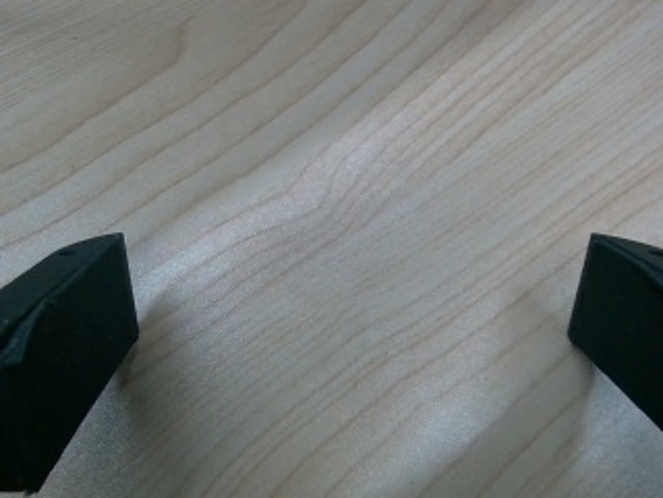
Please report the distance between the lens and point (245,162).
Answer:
133 mm
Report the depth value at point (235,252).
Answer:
121 mm
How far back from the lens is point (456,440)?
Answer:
103 mm
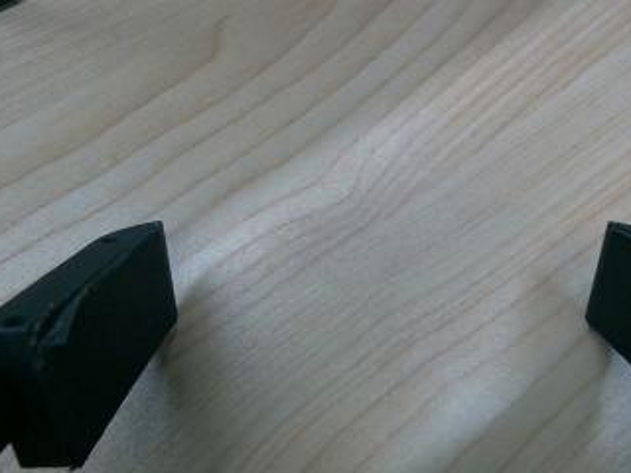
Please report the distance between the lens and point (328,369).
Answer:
107 mm
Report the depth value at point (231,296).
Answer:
116 mm
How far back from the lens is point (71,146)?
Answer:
140 mm
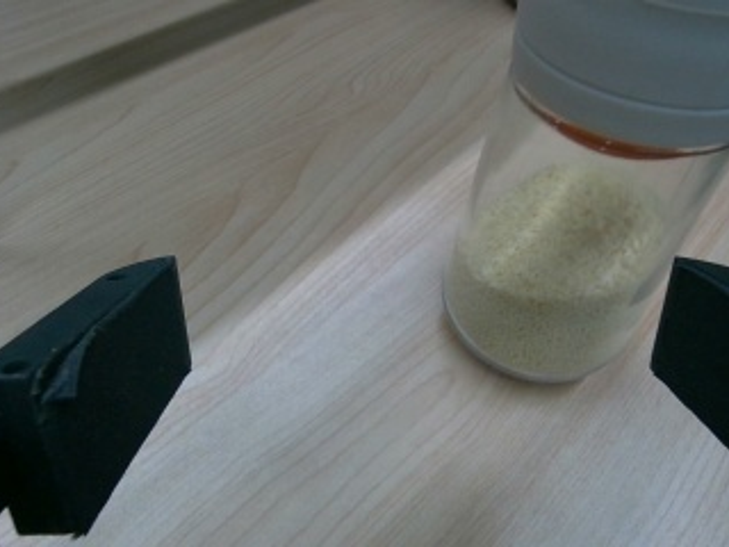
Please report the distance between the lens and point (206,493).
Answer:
178 mm
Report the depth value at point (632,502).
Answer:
177 mm
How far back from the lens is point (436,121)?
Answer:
306 mm
